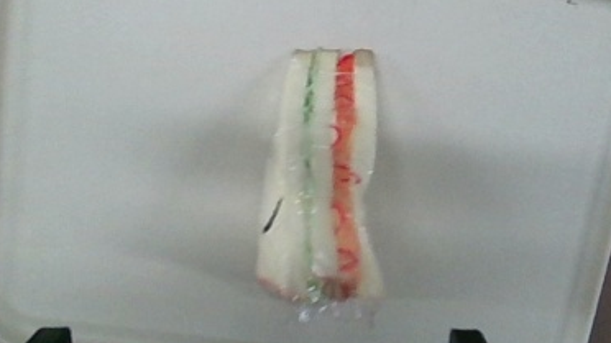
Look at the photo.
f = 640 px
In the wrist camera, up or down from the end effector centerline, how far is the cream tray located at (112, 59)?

60 mm up.

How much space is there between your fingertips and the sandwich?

147 mm.

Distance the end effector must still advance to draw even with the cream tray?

211 mm.

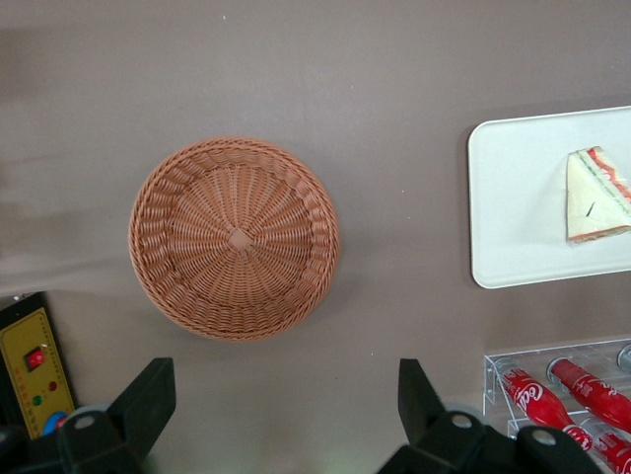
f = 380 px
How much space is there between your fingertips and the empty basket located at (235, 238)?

437 mm.

